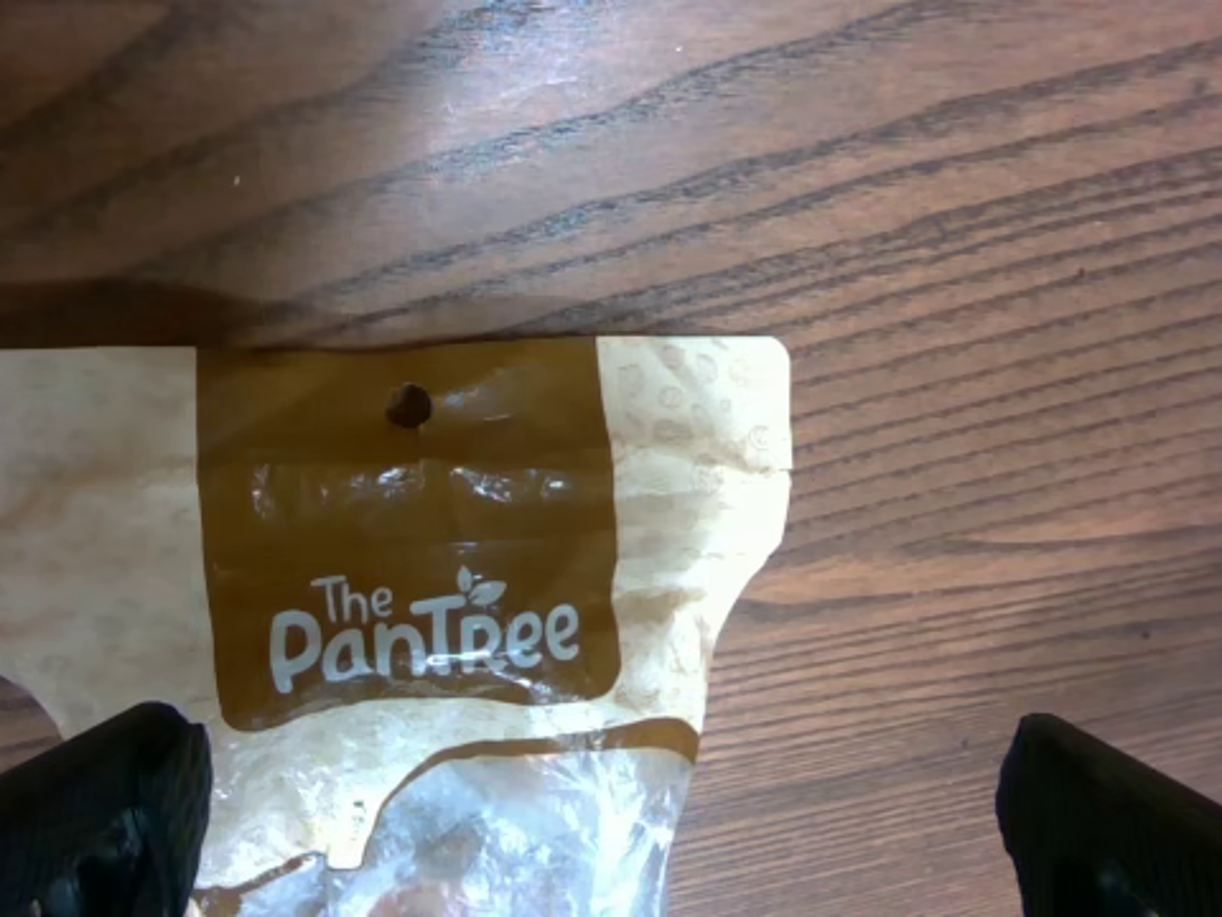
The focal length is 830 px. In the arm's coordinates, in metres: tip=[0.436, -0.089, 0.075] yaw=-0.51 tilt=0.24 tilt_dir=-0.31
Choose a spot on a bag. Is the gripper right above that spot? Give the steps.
Bag: at (411, 574)
Where the gripper would land: (513, 534)
Gap right in the image: about -0.017 m
Gap up in the image: about -0.004 m
Image right, in the arm's axes = (cos(yaw), sin(yaw)) = (cos(-0.51), sin(-0.51)) = (0.873, -0.488)
Image up, in the arm's axes = (-sin(yaw), cos(yaw)) = (0.488, 0.873)
Move = gap right * image right + gap up * image up = -0.017 * (0.873, -0.488) + (-0.004) * (0.488, 0.873) = (-0.017, 0.005) m
Target = tip + move = (0.436, -0.089) + (-0.017, 0.005) = (0.419, -0.084) m
Distance to move = sqrt((-0.017)^2 + 0.005^2) = 0.018 m
Lined up (within 0.02 m)? 0.018 < 0.02, so yes
